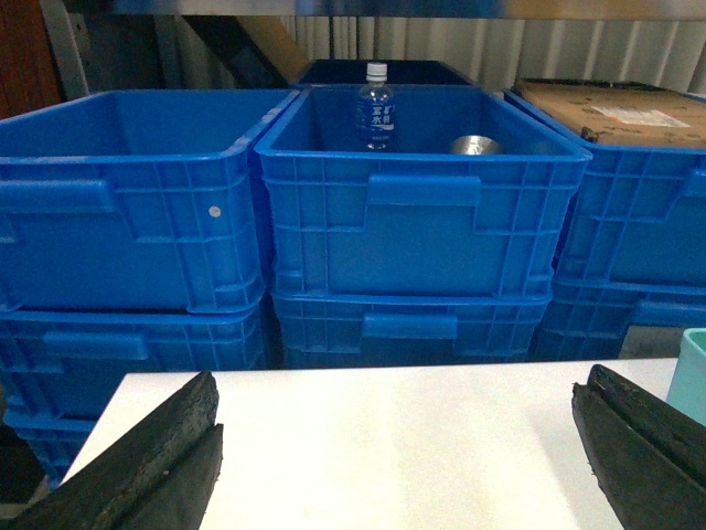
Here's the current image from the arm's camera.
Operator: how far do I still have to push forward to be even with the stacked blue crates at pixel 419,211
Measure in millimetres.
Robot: 326
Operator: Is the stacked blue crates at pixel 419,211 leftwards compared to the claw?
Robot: no
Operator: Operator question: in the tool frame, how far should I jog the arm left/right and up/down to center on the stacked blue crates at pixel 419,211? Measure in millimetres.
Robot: right by 48, down by 95
